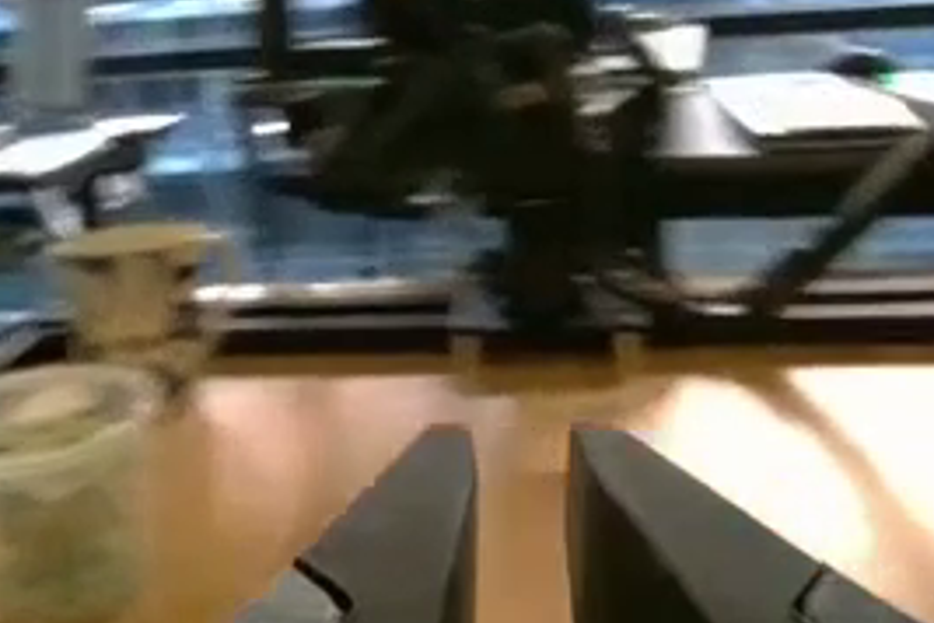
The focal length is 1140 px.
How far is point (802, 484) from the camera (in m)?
0.552
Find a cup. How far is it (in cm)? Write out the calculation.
Position in the image: (131, 264)
Opposite edges: (47, 254), (222, 323)
Size in the image = √((222 - 47)² + (323 - 254)²) = 188 px
Real size ≈ 11.6 cm
Depth = focal length · real size / size in the image = 1140 · 11.6 / 188 = 70.3 cm
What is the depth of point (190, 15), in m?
3.390
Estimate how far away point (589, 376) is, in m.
0.716
